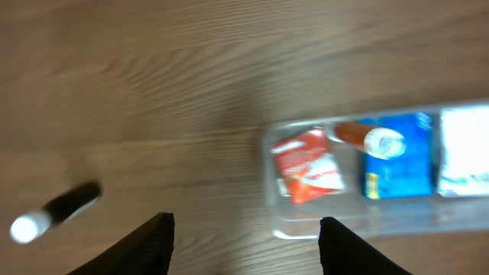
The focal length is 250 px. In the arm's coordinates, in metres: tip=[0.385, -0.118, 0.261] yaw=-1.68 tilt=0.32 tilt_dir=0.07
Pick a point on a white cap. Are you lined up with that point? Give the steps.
White cap: pixel (31, 224)
Where the gripper would land: (256, 136)
Error right in the picture: about -0.255 m
Error up in the picture: about -0.095 m
Picture right, in the arm's axes = (cos(yaw), sin(yaw)) = (cos(-1.68), sin(-1.68)) = (-0.109, -0.994)
Picture up, in the arm's axes = (-sin(yaw), cos(yaw)) = (0.994, -0.109)
Move = error right * picture right + error up * picture up = -0.255 * (-0.109, -0.994) + (-0.095) * (0.994, -0.109) = (-0.067, 0.264) m
Goal = tip + move = (0.385, -0.118) + (-0.067, 0.264) = (0.318, 0.146) m
Length of the move = sqrt((-0.067)^2 + 0.264^2) = 0.272 m
Lined up (within 0.02 m)? 0.272 >= 0.02, so no
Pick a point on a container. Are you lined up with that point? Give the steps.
Container: pixel (433, 214)
Where the gripper would land: (256, 136)
Error right in the picture: about 0.261 m
Error up in the picture: about -0.109 m
Picture right, in the arm's axes = (cos(yaw), sin(yaw)) = (cos(-1.68), sin(-1.68)) = (-0.109, -0.994)
Picture up, in the arm's axes = (-sin(yaw), cos(yaw)) = (0.994, -0.109)
Move = error right * picture right + error up * picture up = 0.261 * (-0.109, -0.994) + (-0.109) * (0.994, -0.109) = (-0.137, -0.248) m
Goal = tip + move = (0.385, -0.118) + (-0.137, -0.248) = (0.248, -0.366) m
Length of the move = sqrt((-0.137)^2 + (-0.248)^2) = 0.283 m
Lined up (within 0.02 m)? 0.283 >= 0.02, so no
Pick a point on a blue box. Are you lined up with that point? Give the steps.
Blue box: pixel (398, 176)
Where the gripper would land: (256, 136)
Error right in the picture: about 0.184 m
Error up in the picture: about -0.042 m
Picture right, in the arm's axes = (cos(yaw), sin(yaw)) = (cos(-1.68), sin(-1.68)) = (-0.109, -0.994)
Picture up, in the arm's axes = (-sin(yaw), cos(yaw)) = (0.994, -0.109)
Move = error right * picture right + error up * picture up = 0.184 * (-0.109, -0.994) + (-0.042) * (0.994, -0.109) = (-0.062, -0.178) m
Goal = tip + move = (0.385, -0.118) + (-0.062, -0.178) = (0.323, -0.296) m
Length of the move = sqrt((-0.062)^2 + (-0.178)^2) = 0.188 m
Lined up (within 0.02 m)? 0.188 >= 0.02, so no
